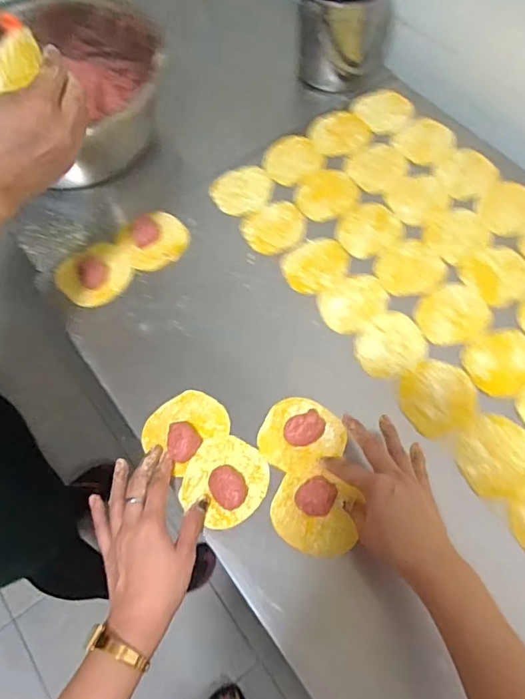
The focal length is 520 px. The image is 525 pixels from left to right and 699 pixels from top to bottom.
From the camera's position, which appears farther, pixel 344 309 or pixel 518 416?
pixel 344 309

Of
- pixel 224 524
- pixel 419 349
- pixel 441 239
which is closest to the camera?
pixel 224 524

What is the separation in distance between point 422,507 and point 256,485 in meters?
0.159

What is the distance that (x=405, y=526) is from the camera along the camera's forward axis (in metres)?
0.414

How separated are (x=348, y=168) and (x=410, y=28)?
301 mm

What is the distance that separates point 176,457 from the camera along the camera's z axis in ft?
1.671

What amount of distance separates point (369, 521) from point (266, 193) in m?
0.435

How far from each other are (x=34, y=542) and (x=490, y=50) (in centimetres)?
98.5

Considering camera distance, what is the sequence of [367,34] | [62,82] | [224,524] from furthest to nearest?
[367,34]
[224,524]
[62,82]

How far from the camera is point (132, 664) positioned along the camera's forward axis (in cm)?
39.5

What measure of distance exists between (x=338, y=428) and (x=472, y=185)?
1.275 ft

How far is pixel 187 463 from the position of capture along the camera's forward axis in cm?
51.9

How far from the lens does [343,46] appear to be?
0.718 meters

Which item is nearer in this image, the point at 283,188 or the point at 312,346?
the point at 312,346

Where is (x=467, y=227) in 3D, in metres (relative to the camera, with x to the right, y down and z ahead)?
(0.257, -0.153, 0.654)

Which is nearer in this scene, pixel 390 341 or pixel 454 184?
pixel 390 341

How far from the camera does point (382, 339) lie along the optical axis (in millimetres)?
585

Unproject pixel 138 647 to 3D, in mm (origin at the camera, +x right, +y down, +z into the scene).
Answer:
(-95, 229, 402)

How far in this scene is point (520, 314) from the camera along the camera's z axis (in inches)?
23.31

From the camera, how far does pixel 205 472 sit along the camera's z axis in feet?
1.689

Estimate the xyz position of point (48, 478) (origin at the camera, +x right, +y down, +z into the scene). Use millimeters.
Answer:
(-318, 193, 777)

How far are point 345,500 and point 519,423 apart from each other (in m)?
0.205

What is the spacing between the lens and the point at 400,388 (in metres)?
0.557
